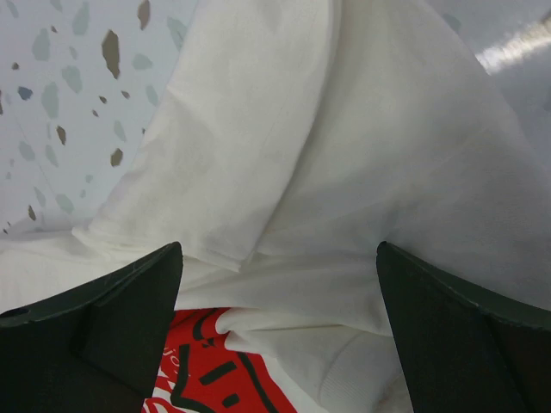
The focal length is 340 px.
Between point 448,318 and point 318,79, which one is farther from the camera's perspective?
point 318,79

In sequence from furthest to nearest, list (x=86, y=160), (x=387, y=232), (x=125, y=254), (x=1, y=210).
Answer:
(x=1, y=210), (x=86, y=160), (x=125, y=254), (x=387, y=232)

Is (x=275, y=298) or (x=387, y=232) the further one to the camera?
(x=275, y=298)

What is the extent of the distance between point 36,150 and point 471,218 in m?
0.279

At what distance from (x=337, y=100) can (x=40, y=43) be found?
0.203 meters

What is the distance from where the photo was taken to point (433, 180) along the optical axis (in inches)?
5.14

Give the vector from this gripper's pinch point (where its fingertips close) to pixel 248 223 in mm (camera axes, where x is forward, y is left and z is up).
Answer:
(10, 15, 13)

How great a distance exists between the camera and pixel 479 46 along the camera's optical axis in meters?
0.120

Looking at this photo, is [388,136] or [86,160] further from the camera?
[86,160]

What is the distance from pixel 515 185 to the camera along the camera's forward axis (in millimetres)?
118

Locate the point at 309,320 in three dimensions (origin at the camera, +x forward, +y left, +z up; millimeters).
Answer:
(160, -13, -52)

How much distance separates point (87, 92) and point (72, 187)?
0.224 feet

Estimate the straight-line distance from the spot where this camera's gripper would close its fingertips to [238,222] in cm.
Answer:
2.6

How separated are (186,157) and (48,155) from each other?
14.7cm

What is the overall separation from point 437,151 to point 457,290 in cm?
5.9

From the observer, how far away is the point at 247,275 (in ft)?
0.559

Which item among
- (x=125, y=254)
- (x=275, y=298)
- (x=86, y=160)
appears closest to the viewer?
(x=275, y=298)

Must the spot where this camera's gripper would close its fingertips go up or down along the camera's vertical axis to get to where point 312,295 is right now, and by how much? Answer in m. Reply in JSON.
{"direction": "down", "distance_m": 0.021}

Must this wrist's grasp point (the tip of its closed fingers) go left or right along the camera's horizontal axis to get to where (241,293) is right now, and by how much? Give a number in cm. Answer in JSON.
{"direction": "left", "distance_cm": 1.9}

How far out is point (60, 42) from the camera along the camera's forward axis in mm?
206

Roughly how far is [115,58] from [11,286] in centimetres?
23.2

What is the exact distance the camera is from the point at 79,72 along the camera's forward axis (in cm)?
20.6

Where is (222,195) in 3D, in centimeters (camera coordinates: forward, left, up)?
(15.8, 2.8, 0.7)

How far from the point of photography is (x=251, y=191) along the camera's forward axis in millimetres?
153

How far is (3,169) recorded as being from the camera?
267mm

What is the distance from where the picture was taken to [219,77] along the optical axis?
5.48 inches

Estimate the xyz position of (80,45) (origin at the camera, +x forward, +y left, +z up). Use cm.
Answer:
(20.0, 12.1, 10.0)
